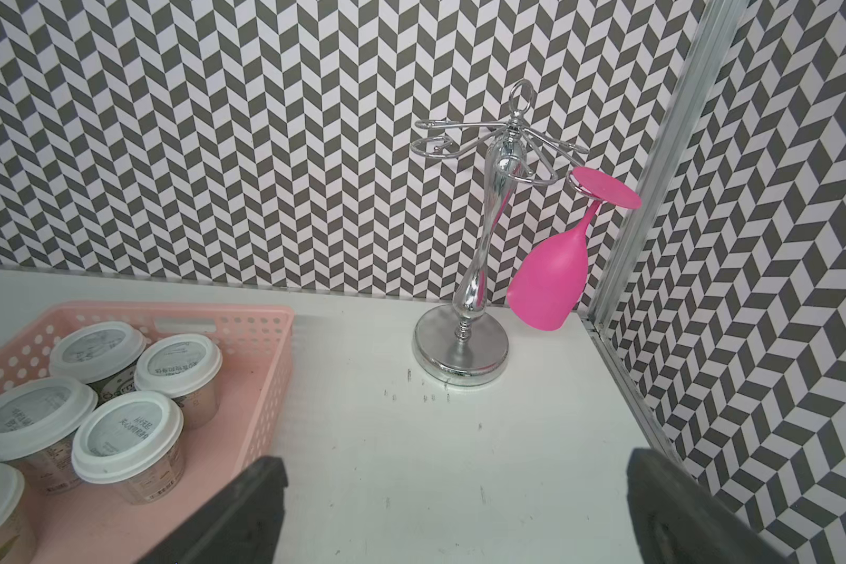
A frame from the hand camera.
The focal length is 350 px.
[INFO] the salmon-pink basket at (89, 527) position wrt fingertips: left by 30 cm; down by 24 cm; forward by 11 cm
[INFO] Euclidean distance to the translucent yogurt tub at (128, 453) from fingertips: 32 cm
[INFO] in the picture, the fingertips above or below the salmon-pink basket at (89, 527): above
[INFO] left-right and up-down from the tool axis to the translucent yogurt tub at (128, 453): left by 25 cm; down by 17 cm
